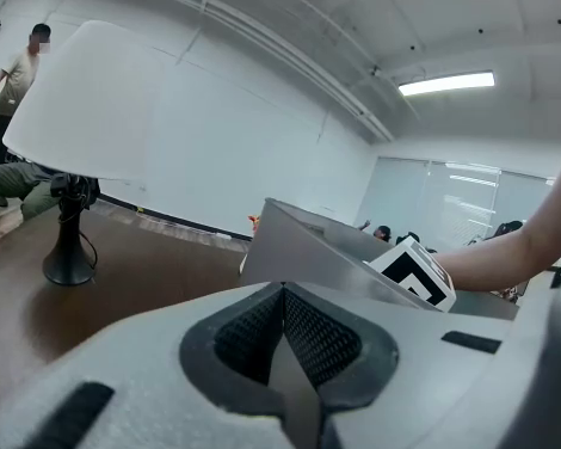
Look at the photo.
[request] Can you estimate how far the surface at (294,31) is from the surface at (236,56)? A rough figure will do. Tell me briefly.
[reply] I'd say 1.0 meters.
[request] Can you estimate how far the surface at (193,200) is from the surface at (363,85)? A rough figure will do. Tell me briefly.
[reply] I'd say 3.6 meters.
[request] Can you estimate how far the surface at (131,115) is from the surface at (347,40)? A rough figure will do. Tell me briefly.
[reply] I'd say 3.3 meters.
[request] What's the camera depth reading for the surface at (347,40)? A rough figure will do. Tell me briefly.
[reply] 1.8 meters.
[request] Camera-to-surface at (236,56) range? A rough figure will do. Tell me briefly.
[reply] Around 1.9 meters.
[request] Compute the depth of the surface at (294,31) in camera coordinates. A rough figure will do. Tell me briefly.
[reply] Maybe 1.8 meters.
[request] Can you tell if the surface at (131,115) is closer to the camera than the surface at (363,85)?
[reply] Yes.
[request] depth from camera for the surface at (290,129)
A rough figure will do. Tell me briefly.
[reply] Estimated at 2.6 meters.
